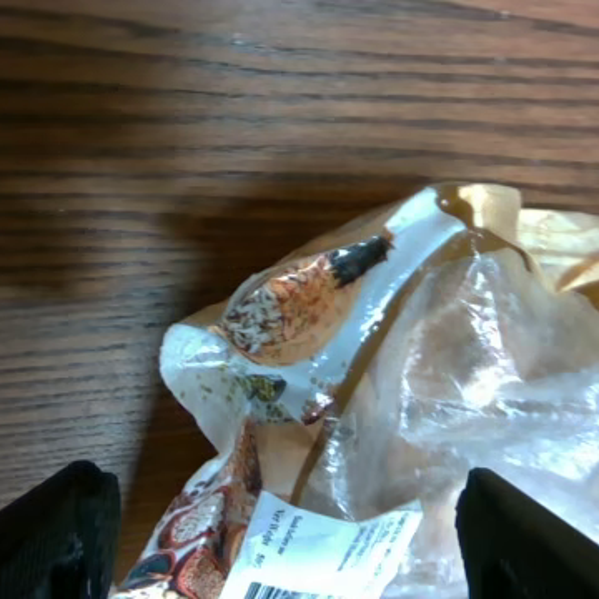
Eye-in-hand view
you need to point at the packet - up or down in your camera picture? Up.
How far do I shift left or right to line up with the packet? Right by 4.4 centimetres.
Tell me the up/down offset of the white barcode label at column 311, row 556 relative to the end effector's line of sight in the wrist image. Down by 3.1 centimetres.
